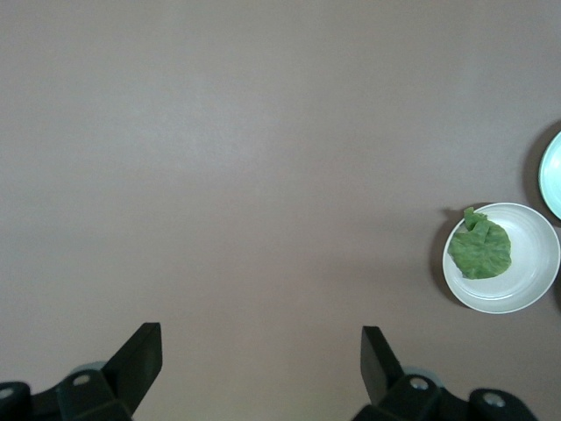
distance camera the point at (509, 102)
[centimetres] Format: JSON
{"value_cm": 57.5}
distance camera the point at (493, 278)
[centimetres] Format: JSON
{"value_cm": 60.3}
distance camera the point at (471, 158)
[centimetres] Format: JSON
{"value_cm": 59.0}
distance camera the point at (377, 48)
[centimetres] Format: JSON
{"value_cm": 57.7}
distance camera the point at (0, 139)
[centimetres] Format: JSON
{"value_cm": 63.1}
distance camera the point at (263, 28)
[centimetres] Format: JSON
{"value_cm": 58.2}
